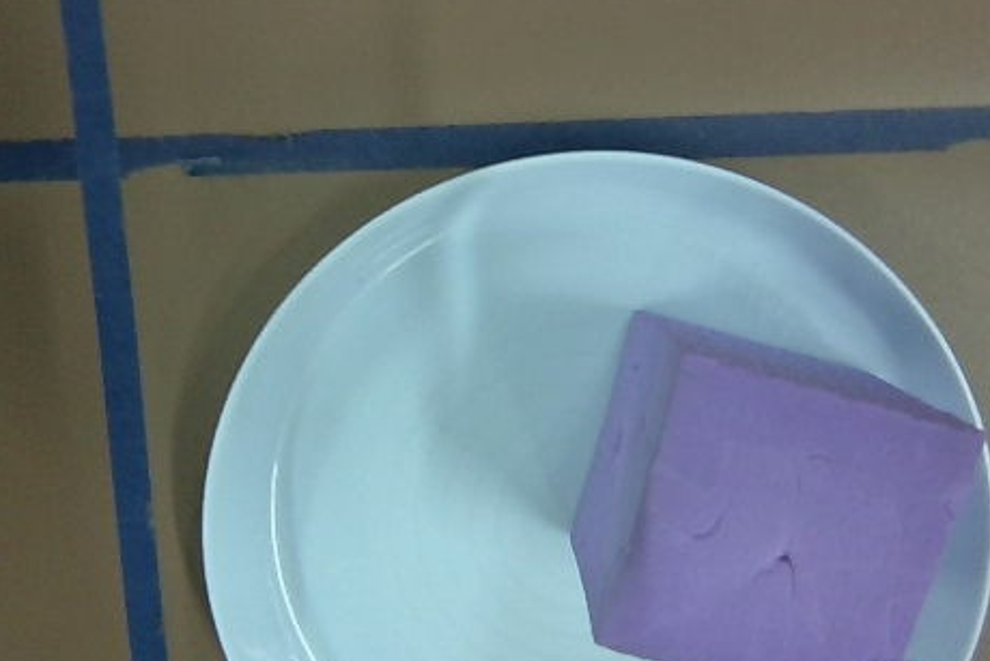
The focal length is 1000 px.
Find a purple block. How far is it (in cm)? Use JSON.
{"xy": [775, 513], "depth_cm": 19.2}
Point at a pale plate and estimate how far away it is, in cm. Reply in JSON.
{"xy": [369, 504], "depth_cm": 25.3}
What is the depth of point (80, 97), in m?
0.244
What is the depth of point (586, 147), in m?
0.241
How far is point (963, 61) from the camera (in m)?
0.235
